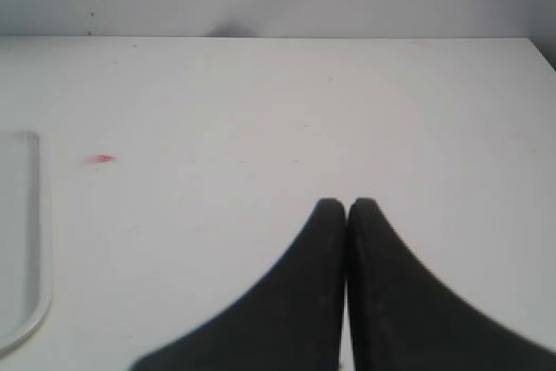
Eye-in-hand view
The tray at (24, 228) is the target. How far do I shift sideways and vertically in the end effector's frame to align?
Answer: 0.234 metres left, 0.144 metres down
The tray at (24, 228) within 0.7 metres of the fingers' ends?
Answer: yep
